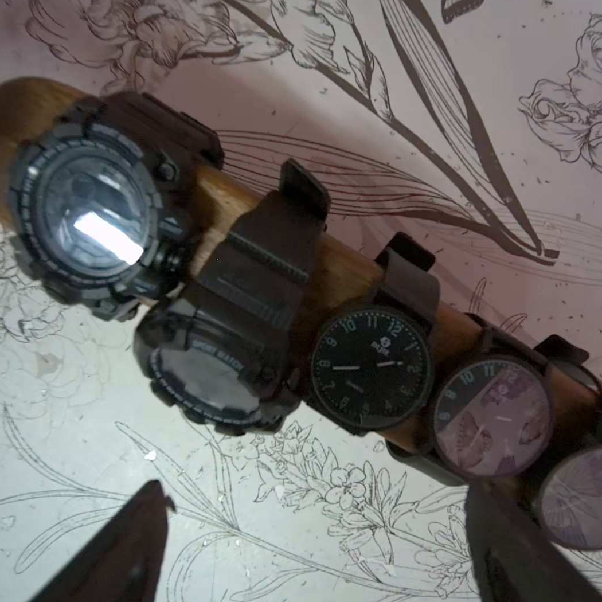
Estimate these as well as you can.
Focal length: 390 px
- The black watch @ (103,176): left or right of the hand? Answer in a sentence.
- With the gripper as reference, the black watch @ (103,176) sits to the left.
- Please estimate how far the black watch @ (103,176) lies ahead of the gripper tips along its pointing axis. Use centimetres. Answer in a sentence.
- To be level with the black watch @ (103,176), the gripper must still advance 4.4 cm.
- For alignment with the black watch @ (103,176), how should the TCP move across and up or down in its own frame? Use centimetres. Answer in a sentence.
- To center the black watch @ (103,176) on the tool axis, the gripper moves 5.9 cm to the left and 6.5 cm up.
